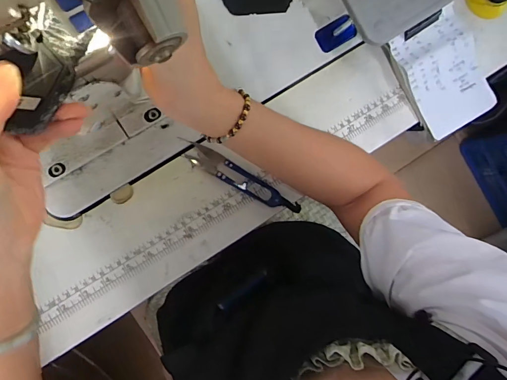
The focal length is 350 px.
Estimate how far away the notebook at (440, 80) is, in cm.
44.1
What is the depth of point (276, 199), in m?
0.397
